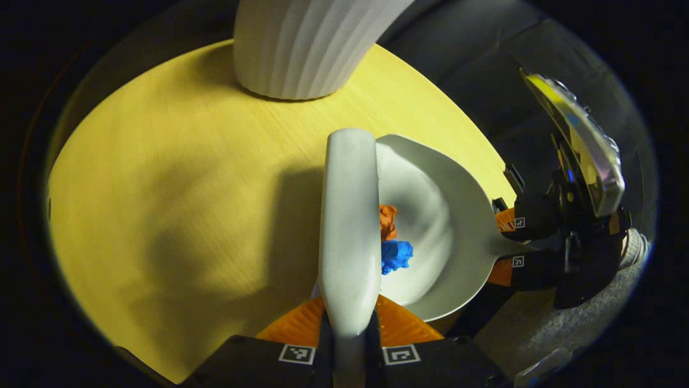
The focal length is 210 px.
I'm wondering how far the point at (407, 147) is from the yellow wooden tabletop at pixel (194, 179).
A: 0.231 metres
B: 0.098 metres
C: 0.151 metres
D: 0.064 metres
A
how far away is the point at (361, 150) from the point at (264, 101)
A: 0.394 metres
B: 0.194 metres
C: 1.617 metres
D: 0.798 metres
B
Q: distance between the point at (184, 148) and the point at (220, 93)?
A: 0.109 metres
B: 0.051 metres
A
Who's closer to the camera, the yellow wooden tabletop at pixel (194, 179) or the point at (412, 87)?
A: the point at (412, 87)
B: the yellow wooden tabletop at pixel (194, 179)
B
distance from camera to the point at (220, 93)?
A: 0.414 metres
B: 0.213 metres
B
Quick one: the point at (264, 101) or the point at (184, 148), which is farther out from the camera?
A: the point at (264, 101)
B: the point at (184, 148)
A
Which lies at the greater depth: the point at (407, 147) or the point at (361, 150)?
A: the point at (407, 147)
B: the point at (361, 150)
A
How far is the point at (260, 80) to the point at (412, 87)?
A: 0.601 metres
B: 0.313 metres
B
